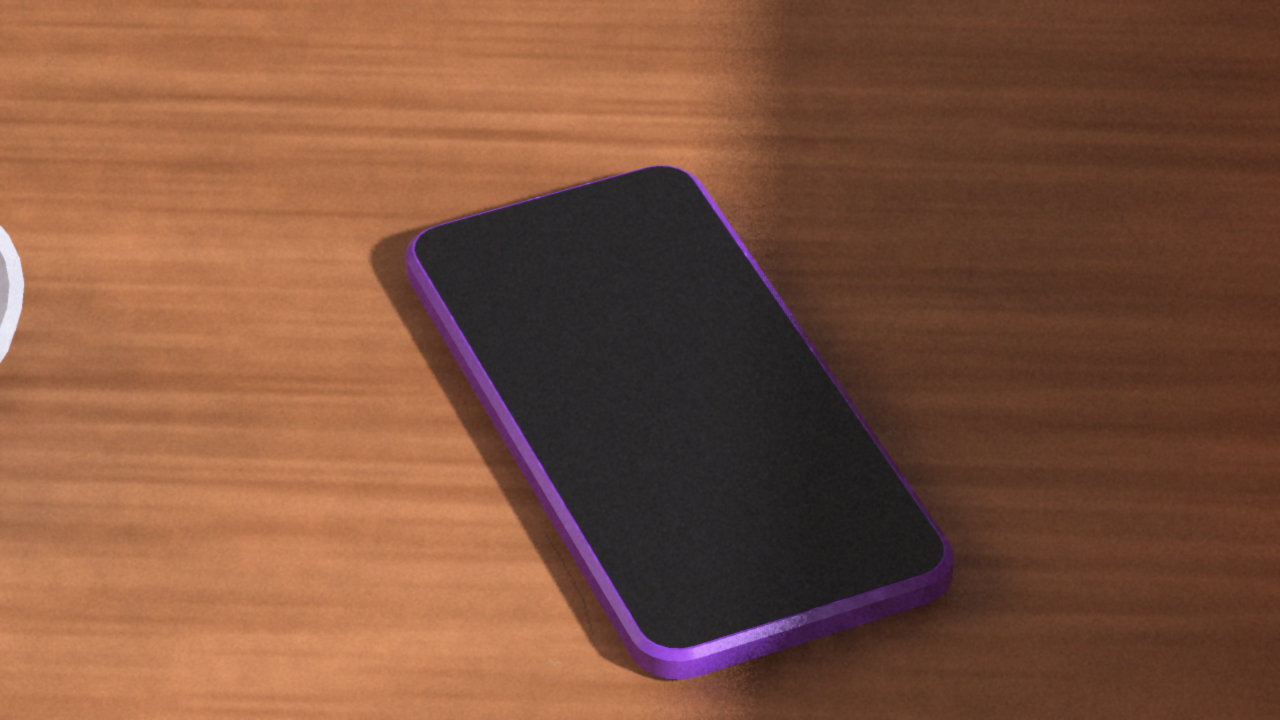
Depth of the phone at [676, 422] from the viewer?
In camera coordinates, the phone at [676, 422] has a depth of 86.3 cm.
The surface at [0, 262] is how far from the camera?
The image puts the surface at [0, 262] at a depth of 88.4 cm.
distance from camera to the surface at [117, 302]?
Looking through the camera, the surface at [117, 302] is about 90.5 cm away.
